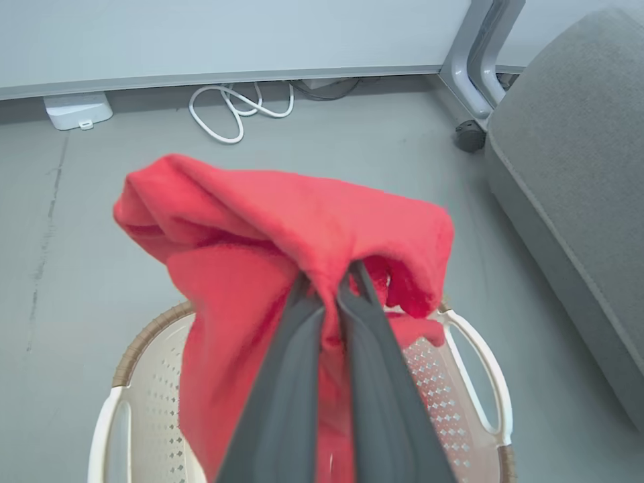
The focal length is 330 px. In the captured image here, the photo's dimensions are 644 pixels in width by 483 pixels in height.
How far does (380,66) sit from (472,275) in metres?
0.435

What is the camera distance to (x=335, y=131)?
0.630m

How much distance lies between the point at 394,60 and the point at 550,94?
1.057 ft

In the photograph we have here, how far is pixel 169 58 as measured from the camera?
50.7 centimetres

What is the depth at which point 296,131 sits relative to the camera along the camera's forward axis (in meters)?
0.616

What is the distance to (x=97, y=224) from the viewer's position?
1.546 feet

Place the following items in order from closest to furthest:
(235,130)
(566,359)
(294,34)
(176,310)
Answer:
(176,310) < (566,359) < (294,34) < (235,130)

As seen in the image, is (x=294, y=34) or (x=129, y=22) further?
(x=294, y=34)

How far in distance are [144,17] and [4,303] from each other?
1.376 feet

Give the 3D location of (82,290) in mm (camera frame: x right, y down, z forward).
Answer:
(-304, 63, 424)

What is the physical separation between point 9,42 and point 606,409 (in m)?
0.957

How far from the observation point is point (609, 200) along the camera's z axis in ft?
1.096

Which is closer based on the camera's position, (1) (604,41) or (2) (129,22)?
(1) (604,41)

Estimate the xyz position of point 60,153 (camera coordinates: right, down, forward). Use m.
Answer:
(-0.418, -0.141, 0.525)

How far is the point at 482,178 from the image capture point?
2.026 ft

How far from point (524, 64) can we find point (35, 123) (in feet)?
3.262

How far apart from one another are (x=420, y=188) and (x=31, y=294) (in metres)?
0.592

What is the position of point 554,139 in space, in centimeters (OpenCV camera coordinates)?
(29.6, -13.0, 38.8)

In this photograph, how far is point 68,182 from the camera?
0.500m

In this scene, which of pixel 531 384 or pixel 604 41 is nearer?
pixel 604 41

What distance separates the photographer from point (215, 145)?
0.571 meters

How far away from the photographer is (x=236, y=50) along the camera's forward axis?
0.525 meters

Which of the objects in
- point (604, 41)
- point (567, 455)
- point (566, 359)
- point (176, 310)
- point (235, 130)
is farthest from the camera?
point (235, 130)
